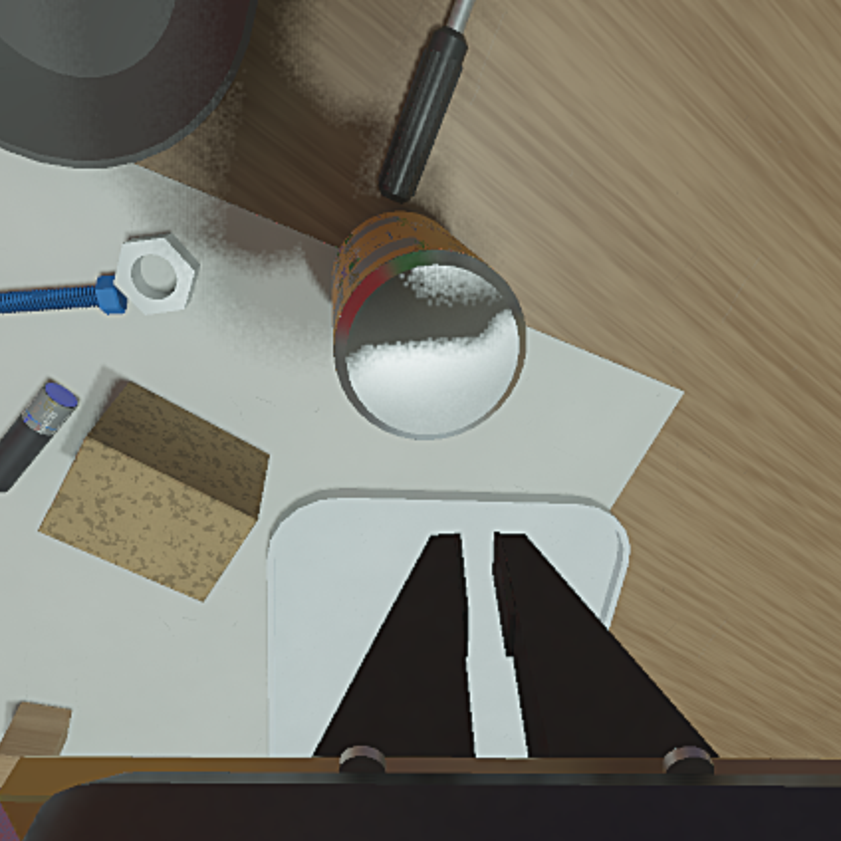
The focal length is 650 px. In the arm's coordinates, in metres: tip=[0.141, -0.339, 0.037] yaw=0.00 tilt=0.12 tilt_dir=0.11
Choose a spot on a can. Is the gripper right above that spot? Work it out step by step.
Can: pixel (423, 328)
Spot straight below the gripper: (413, 374)
Gap right in the image ≈ 0.004 m
Gap up in the image ≈ 0.015 m
Image right, in the arm's axes = (cos(yaw), sin(yaw)) = (cos(0.00), sin(0.00)) = (1.000, 0.000)
Image up, in the arm's axes = (-sin(yaw), cos(yaw)) = (0.000, 1.000)
Move = gap right · image right + gap up · image up = 0.004 · (1.000, 0.000) + 0.015 · (0.000, 1.000) = (0.004, 0.015) m
Target = tip + move = (0.141, -0.339) + (0.004, 0.015) = (0.145, -0.324) m
Distance to move = √(0.004² + 0.015²) = 0.016 m
Lined up (within 0.02 m)? 0.016 < 0.02, so yes
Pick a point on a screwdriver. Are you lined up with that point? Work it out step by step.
Screwdriver: pixel (425, 106)
Spot straight below the gripper: (413, 374)
Gap right in the image ≈ 0.019 m
Gap up in the image ≈ 0.081 m
Image right, in the arm's axes = (cos(yaw), sin(yaw)) = (cos(0.00), sin(0.00)) = (1.000, 0.000)
Image up, in the arm's axes = (-sin(yaw), cos(yaw)) = (0.000, 1.000)
Move = gap right · image right + gap up · image up = 0.019 · (1.000, 0.000) + 0.081 · (0.000, 1.000) = (0.019, 0.081) m
Target = tip + move = (0.141, -0.339) + (0.019, 0.081) = (0.160, -0.258) m
Distance to move = √(0.019² + 0.081²) = 0.083 m
Lined up (within 0.02 m)? 0.083 ≥ 0.02, so no
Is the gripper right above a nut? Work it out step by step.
Nut: pixel (135, 280)
Spot straight below the gripper: (413, 374)
Gap right in the image ≈ -0.116 m
Gap up in the image ≈ 0.015 m
Image right, in the arm's axes = (cos(yaw), sin(yaw)) = (cos(0.00), sin(0.00)) = (1.000, 0.000)
Image up, in the arm's axes = (-sin(yaw), cos(yaw)) = (0.000, 1.000)
Move = gap right · image right + gap up · image up = -0.116 · (1.000, 0.000) + 0.015 · (0.000, 1.000) = (-0.116, 0.015) m
Target = tip + move = (0.141, -0.339) + (-0.116, 0.015) = (0.025, -0.324) m
Distance to move = √((-0.116)² + 0.015²) = 0.117 m
Lined up (within 0.02 m)? 0.117 ≥ 0.02, so no
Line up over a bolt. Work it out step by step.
Bolt: pixel (56, 298)
Spot straight below the gripper: (413, 374)
Gap right in the image ≈ -0.153 m
Gap up in the image ≈ 0.009 m
Image right, in the arm's axes = (cos(yaw), sin(yaw)) = (cos(0.00), sin(0.00)) = (1.000, 0.000)
Image up, in the arm's axes = (-sin(yaw), cos(yaw)) = (0.000, 1.000)
Move = gap right · image right + gap up · image up = -0.153 · (1.000, 0.000) + 0.009 · (0.000, 1.000) = (-0.153, 0.009) m
Target = tip + move = (0.141, -0.339) + (-0.153, 0.009) = (-0.012, -0.330) m
Distance to move = √((-0.153)² + 0.009²) = 0.153 m
Lined up already (within 0.02 m)? 0.153 ≥ 0.02, so no
